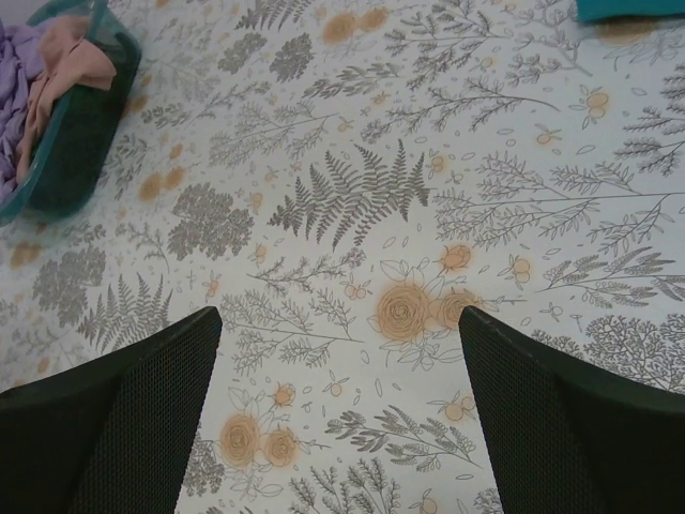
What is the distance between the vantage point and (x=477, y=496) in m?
0.252

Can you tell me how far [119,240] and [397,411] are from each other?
0.400 meters

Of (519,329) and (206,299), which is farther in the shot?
(206,299)

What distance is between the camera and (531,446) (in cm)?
9.3

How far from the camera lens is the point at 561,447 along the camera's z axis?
8.0 centimetres

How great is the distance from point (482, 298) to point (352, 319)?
99mm

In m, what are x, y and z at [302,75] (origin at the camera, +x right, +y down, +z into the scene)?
(-0.043, -0.197, 0.444)

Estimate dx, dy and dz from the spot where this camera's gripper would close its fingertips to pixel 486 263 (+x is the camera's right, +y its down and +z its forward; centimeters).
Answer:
(10.2, -1.8, 14.4)

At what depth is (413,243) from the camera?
32.4 centimetres

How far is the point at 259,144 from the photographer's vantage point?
17.41 inches

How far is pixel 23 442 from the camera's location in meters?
0.059

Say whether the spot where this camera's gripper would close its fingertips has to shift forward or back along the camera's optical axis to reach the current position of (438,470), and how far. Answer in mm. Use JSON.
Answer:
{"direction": "forward", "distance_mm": 118}

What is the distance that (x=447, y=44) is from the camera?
0.367 meters

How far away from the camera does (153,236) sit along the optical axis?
18.83 inches

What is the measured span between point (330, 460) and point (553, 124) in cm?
29.1

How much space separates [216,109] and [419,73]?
0.251 m

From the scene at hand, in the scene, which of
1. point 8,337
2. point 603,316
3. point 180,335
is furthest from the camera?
point 8,337

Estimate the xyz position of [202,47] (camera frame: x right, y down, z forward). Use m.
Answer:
(-0.187, -0.285, 0.555)

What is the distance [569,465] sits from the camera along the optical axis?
0.253 feet

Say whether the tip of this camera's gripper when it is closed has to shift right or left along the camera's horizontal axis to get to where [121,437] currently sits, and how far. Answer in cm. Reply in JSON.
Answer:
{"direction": "left", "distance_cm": 4.3}

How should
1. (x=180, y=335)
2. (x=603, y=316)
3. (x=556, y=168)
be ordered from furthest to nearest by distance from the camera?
(x=556, y=168) → (x=603, y=316) → (x=180, y=335)

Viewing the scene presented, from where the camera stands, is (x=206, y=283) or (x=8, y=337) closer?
(x=206, y=283)

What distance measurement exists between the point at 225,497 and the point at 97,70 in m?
0.511

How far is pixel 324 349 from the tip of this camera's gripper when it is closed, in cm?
19.0

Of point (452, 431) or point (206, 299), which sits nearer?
point (452, 431)

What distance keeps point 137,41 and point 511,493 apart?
769 mm

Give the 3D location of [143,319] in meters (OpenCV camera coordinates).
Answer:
(-0.211, 0.061, 0.443)
